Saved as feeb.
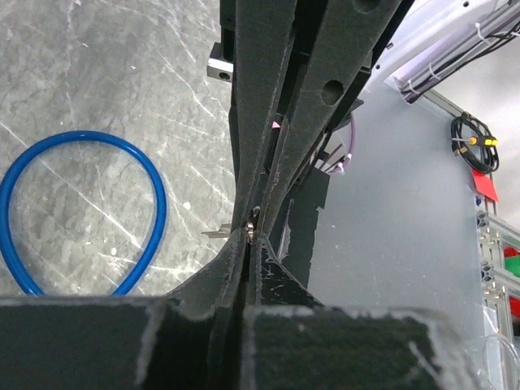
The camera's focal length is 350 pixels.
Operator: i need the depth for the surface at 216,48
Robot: 184 mm
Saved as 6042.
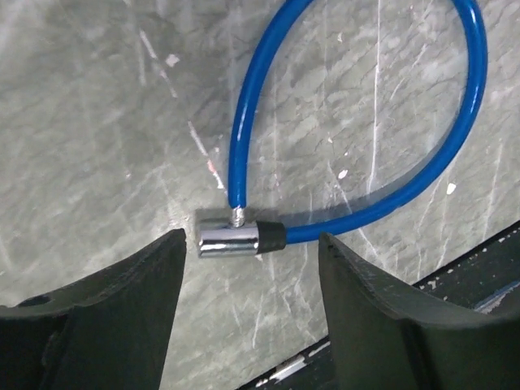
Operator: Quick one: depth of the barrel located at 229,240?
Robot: 231 mm
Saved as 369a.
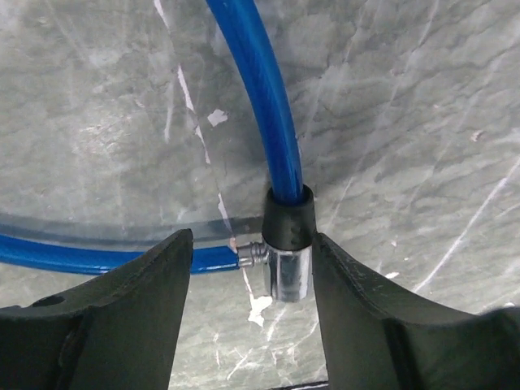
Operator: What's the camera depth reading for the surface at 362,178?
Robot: 160 mm
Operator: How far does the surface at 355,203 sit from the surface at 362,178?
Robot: 15 mm
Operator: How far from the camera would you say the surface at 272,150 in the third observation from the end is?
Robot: 150 mm
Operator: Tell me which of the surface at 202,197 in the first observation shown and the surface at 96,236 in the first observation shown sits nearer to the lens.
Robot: the surface at 96,236 in the first observation shown
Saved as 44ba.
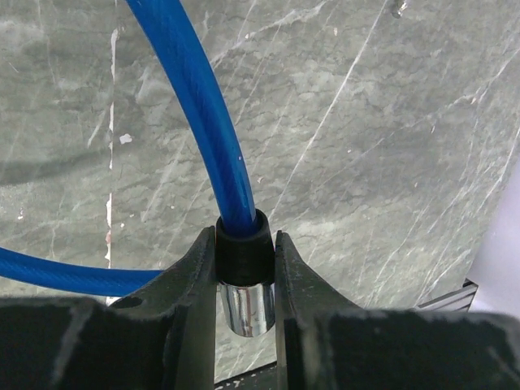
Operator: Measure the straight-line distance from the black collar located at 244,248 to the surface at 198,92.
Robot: 51 mm
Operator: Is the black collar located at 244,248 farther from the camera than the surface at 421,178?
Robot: nope
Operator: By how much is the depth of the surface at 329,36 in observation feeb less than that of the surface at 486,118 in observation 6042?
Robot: 167 mm
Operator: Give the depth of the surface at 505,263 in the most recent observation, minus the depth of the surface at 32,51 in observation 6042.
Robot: 423 mm
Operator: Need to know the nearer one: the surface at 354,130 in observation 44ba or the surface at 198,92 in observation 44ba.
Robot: the surface at 198,92 in observation 44ba
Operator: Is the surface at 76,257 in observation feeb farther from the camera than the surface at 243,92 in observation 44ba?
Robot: yep
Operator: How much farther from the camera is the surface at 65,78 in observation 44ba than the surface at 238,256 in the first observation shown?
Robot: 84 mm
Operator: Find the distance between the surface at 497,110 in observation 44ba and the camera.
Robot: 455 mm
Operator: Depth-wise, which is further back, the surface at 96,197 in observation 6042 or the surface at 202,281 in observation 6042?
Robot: the surface at 202,281 in observation 6042
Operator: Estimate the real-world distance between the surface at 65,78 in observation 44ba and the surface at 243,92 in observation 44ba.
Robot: 112 mm
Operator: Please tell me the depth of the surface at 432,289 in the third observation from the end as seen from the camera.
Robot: 327 mm
